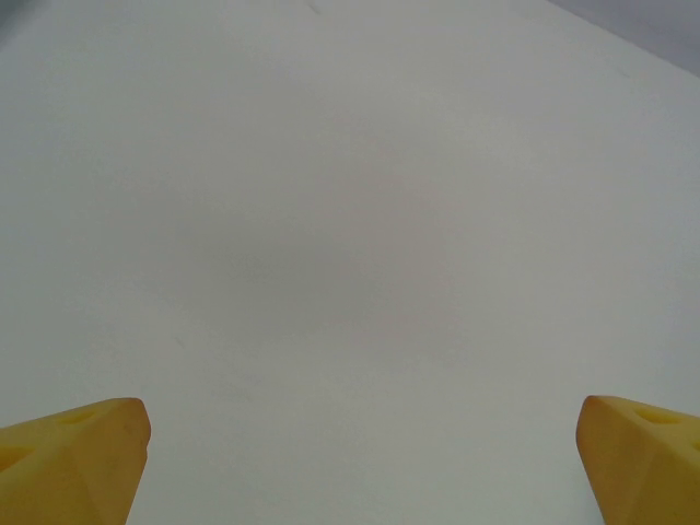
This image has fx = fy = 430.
(1) In terms of distance to the camera, which is greater: the surface at (x=559, y=348) or the surface at (x=42, y=485)?
Solution: The surface at (x=559, y=348)
(2) What distance is the surface at (x=650, y=226) from the camera at?
Solution: 339 millimetres
(3) depth from camera for the surface at (x=645, y=308)
Solution: 307 millimetres
(4) What is the depth value of the surface at (x=434, y=331)?
Solution: 259 millimetres
(5) So how far away from us is the surface at (x=221, y=374) in this picture?
Solution: 220 millimetres
(6) The surface at (x=91, y=226) is how far from the camera?
Solution: 231 millimetres
